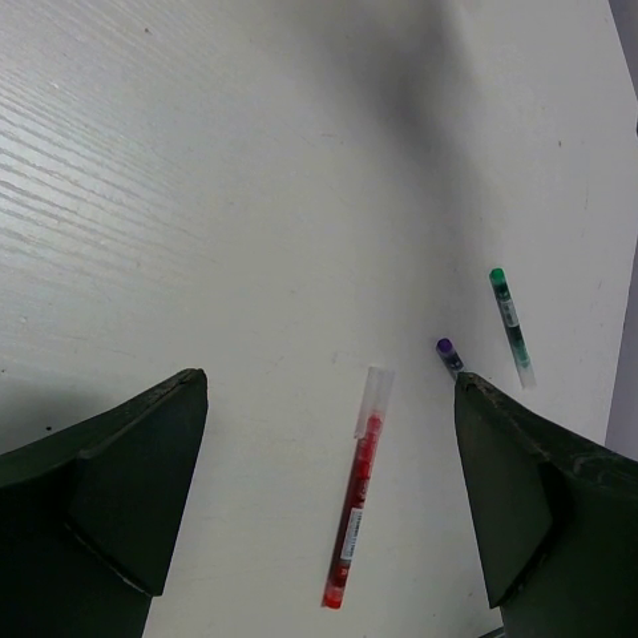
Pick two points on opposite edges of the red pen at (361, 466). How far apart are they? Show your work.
True size: about 14.2 cm
Edge pixels: (332, 608), (382, 369)
Size in the image = sqrt((382 - 332)^2 + (608 - 369)^2) = 244 px
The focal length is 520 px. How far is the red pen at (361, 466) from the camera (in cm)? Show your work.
Depth = focal length * true size / size in the image = 520 * 14.2 / 244 = 30.3 cm
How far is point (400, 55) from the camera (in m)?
0.308
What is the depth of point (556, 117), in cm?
50.4
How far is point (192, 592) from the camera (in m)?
0.229
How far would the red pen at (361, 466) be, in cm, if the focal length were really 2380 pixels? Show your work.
Depth = focal length * true size / size in the image = 2380 * 14.2 / 244 = 138.5 cm
